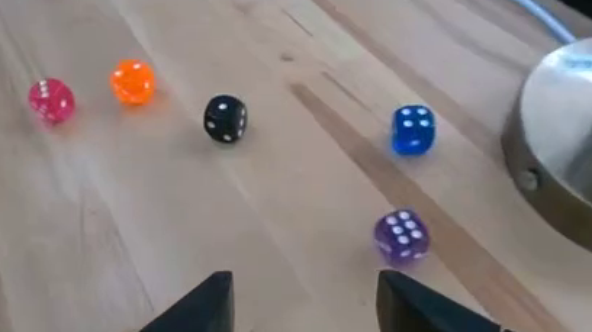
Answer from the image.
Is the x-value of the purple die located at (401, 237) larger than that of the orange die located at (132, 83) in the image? yes
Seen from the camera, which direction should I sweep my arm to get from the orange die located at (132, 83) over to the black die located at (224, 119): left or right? right
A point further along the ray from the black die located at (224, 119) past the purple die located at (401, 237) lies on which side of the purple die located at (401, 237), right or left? right
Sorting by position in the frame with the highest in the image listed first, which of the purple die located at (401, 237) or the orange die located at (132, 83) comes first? the orange die
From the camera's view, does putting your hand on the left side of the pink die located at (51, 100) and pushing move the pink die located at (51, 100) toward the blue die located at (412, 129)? yes
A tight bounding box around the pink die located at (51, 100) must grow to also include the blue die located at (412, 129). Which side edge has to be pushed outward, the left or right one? right
